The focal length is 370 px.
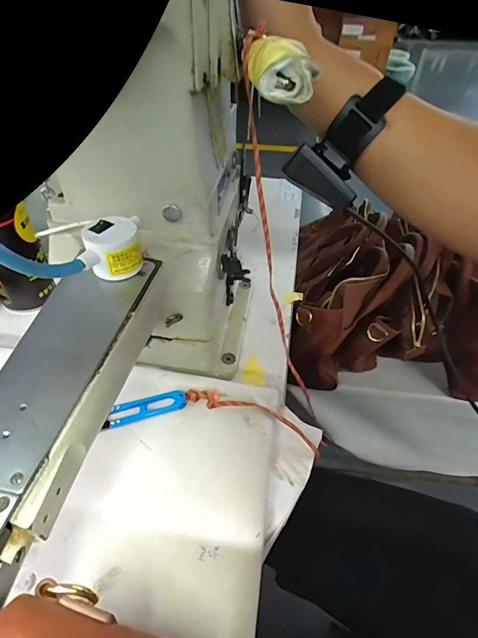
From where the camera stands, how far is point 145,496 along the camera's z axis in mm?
291

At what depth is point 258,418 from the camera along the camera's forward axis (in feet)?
1.093

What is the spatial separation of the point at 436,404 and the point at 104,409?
596 mm

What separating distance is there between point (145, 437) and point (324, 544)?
257 millimetres

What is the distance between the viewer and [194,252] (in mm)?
291

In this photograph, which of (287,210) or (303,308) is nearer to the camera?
(303,308)

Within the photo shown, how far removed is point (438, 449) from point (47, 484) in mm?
766

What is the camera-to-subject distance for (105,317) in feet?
0.774

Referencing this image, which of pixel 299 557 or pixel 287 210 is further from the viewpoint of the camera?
pixel 287 210

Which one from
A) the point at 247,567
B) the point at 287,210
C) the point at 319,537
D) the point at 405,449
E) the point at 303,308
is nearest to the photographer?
the point at 247,567

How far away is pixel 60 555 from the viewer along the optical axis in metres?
0.260

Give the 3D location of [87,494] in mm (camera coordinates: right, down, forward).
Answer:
(-120, 140, 291)

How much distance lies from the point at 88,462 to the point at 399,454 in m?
0.668

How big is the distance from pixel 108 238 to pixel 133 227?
1.9 centimetres

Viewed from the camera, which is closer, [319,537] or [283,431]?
[283,431]

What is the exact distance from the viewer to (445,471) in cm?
78.9

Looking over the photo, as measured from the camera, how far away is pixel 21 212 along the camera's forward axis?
1.264 ft

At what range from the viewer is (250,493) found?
0.968ft

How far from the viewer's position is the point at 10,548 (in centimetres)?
15.9

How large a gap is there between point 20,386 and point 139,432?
14.5 cm

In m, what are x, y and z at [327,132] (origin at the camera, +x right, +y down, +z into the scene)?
(0.078, -0.164, 0.322)

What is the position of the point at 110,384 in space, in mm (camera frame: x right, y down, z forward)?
(-78, 39, 220)

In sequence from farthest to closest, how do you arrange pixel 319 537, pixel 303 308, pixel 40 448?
pixel 303 308, pixel 319 537, pixel 40 448
